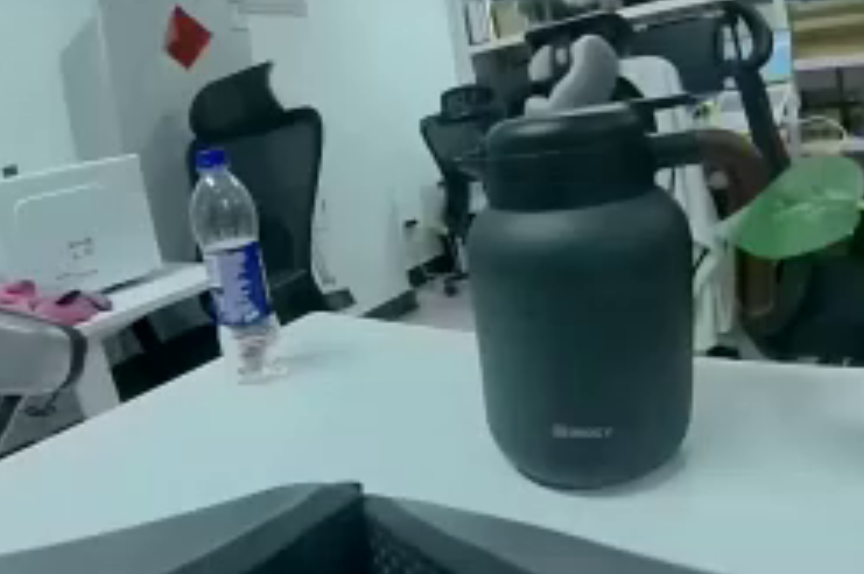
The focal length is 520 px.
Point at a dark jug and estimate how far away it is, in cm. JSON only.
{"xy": [582, 306], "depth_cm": 25.9}
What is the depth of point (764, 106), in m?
0.976
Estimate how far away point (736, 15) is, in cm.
104.5
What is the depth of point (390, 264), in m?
2.837
